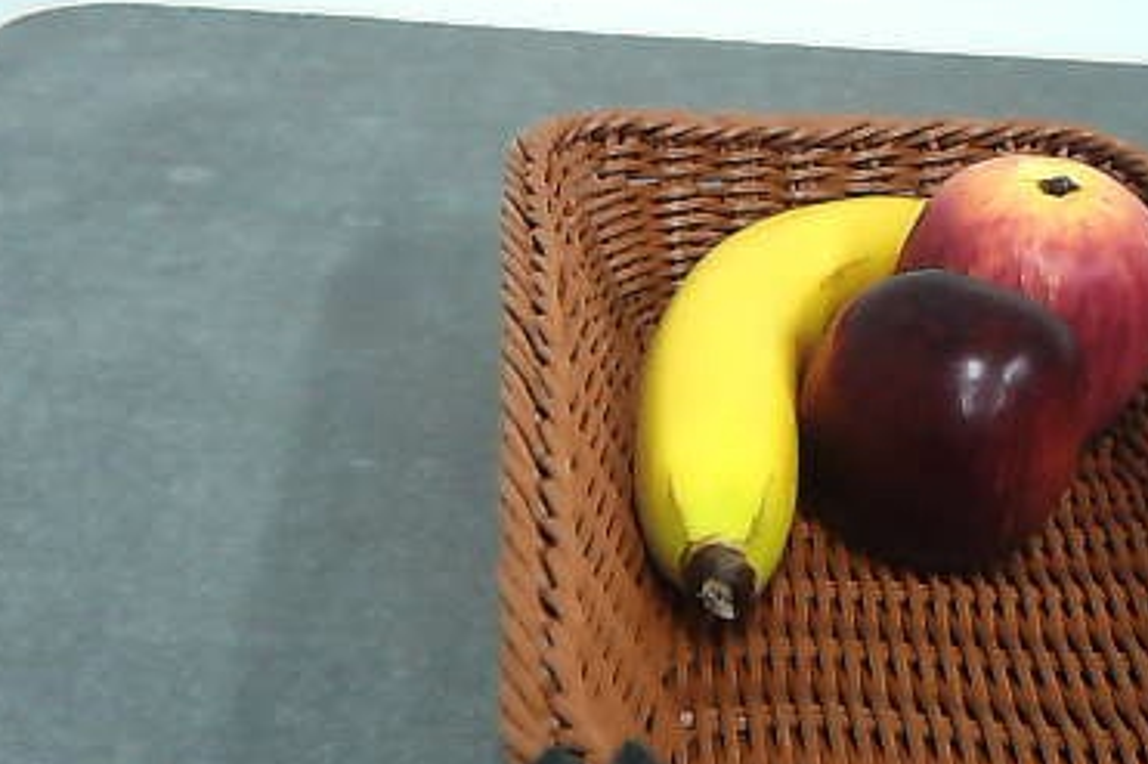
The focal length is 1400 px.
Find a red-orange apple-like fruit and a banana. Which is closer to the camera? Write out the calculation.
Red-orange apple-like fruit: at (939, 388), depth ≈ 29.9 cm
Banana: at (753, 307), depth ≈ 34.5 cm
Comparison: 29.9 < 34.5
Closer to the camera: red-orange apple-like fruit
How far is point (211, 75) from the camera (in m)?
0.630
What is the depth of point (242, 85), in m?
0.624
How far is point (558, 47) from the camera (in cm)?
68.9
